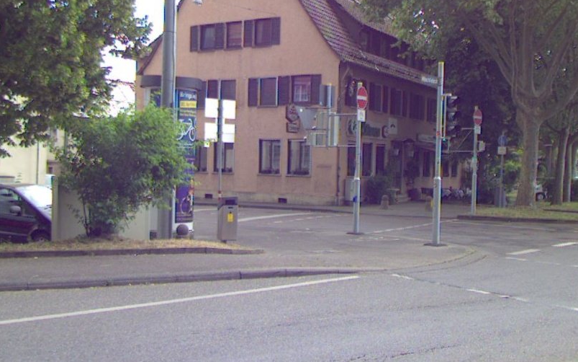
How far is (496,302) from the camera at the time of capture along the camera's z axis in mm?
8798

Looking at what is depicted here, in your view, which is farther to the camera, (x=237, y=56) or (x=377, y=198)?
(x=237, y=56)

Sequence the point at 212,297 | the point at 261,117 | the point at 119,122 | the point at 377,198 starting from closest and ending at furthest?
the point at 212,297 → the point at 119,122 → the point at 377,198 → the point at 261,117

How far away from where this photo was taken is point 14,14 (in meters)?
11.3

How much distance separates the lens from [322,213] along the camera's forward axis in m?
25.8

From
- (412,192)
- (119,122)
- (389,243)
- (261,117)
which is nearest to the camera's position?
(119,122)

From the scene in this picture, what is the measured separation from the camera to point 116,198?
1210 centimetres

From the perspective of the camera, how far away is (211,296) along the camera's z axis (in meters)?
8.52

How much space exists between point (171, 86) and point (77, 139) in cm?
613

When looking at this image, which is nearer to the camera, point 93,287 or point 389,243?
point 93,287

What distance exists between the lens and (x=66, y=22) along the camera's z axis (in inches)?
392

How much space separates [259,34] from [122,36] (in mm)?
24440

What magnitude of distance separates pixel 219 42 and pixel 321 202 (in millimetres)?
10530

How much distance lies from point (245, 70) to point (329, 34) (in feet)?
14.9

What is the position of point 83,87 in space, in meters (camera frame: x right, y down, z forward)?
(-3.49, -1.52, 11.85)

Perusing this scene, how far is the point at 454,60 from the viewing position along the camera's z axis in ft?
123

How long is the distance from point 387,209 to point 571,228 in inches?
325

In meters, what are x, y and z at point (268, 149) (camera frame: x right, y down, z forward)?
(-1.04, -1.47, 34.76)

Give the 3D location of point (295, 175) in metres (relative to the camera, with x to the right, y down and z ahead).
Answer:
(0.26, -0.26, 33.78)

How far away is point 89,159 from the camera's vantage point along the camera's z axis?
12.8 meters

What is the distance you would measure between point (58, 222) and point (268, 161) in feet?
70.8

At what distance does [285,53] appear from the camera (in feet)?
111

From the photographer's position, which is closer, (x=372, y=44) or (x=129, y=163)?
(x=129, y=163)
